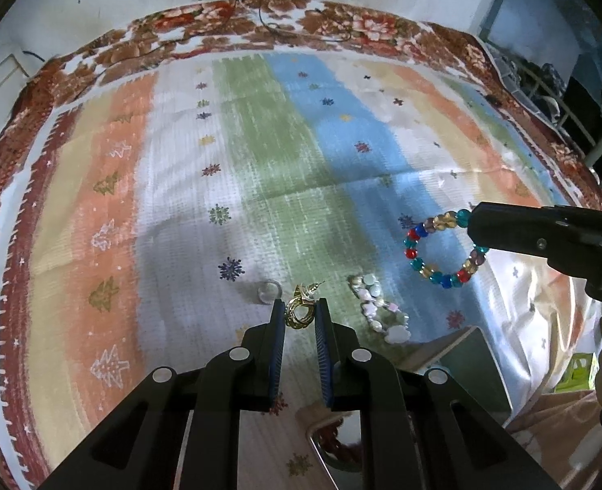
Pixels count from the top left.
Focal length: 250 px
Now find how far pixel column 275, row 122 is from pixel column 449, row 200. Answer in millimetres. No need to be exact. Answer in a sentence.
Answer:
The 3D distance between pixel column 449, row 200 and pixel column 275, row 122 comes to 258 mm.
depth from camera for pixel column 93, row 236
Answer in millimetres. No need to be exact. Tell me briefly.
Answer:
Pixel column 93, row 236 is at a depth of 203 mm.
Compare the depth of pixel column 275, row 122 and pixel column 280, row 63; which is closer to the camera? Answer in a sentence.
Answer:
Of pixel column 275, row 122 and pixel column 280, row 63, the one in front from the camera's view is pixel column 275, row 122.
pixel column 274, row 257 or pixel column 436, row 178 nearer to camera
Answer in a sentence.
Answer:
The nearer to the camera, of pixel column 274, row 257 and pixel column 436, row 178, is pixel column 274, row 257.
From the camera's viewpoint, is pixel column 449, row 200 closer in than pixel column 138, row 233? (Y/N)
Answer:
N
